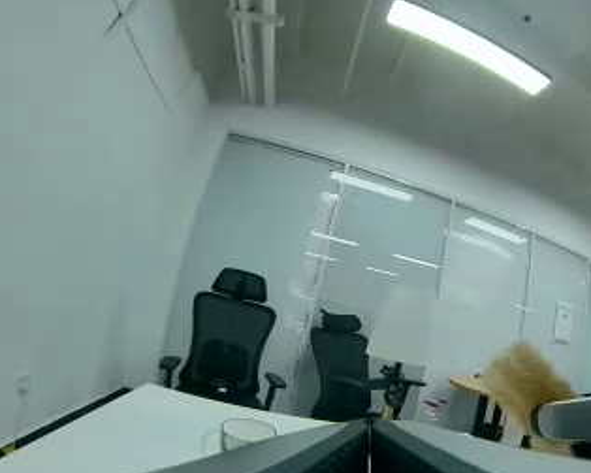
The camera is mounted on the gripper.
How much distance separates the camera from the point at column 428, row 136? About 267.5 centimeters from the camera.
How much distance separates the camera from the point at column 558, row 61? About 168.5 centimeters from the camera.
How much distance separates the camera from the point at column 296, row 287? About 230.1 centimeters from the camera.
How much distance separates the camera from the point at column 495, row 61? About 148.6 centimeters from the camera.
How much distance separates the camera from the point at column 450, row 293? About 229.2 centimeters from the camera.
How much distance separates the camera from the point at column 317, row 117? About 268.4 centimeters from the camera.
